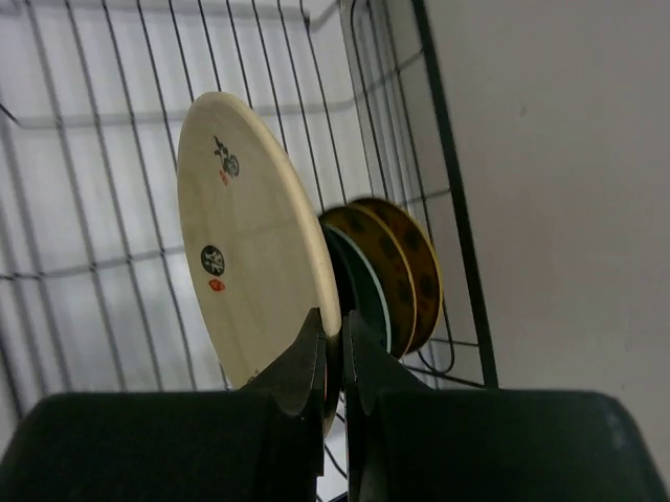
Q1. Say how far the dark plate at (370, 298) is from the cream plate at (246, 241). [cm] Roughly is fine. Tell me briefly.
A1. Roughly 14 centimetres in a straight line.

Q2. From the camera's point of view, which is nearer: the cream plate at (246, 241) or the dark plate at (370, 298)? Tell me briefly.
A2. Going with the cream plate.

Q3. Estimate the distance from the camera to pixel (36, 82). [cm] Roughly is fine. Answer in a sentence.
A3. I'd say 33 centimetres.

Q4. Can you tell me which is farther away, pixel (586, 115) or pixel (387, 89)? Tell me briefly.
A4. Looks like pixel (387, 89).

Q5. Depth reading at pixel (479, 212)? [cm] Roughly is fine. Answer in a sentence.
A5. Its depth is about 46 centimetres.

Q6. Which is at a greater distance from the camera, pixel (280, 33) or pixel (221, 107)? Tell me briefly.
A6. Farther: pixel (280, 33)

